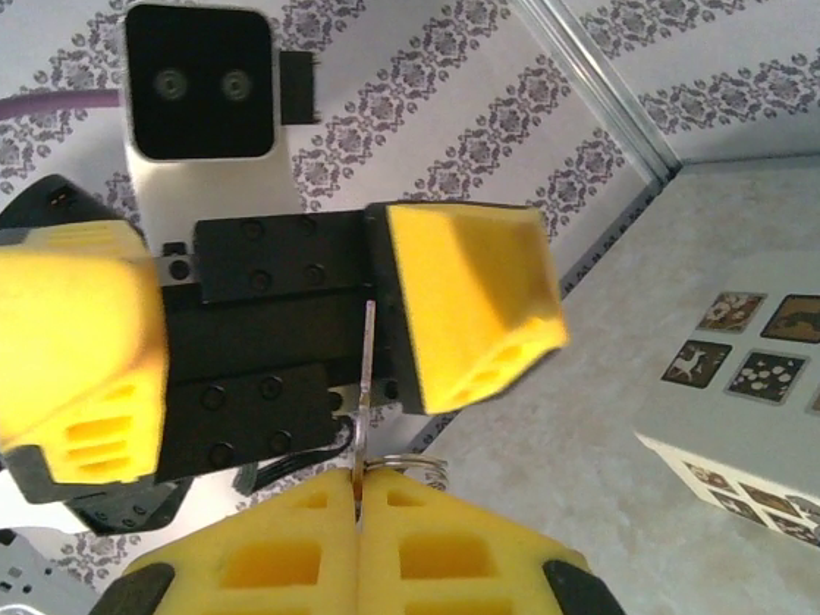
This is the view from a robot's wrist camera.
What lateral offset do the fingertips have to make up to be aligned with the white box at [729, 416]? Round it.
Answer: Roughly 0.24 m right for the white box at [729, 416].
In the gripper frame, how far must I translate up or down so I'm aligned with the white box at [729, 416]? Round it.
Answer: In the tool frame, the vertical correction needed to align with the white box at [729, 416] is 0.16 m down.
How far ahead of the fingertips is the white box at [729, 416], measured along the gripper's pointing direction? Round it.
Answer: It's 0.22 m.
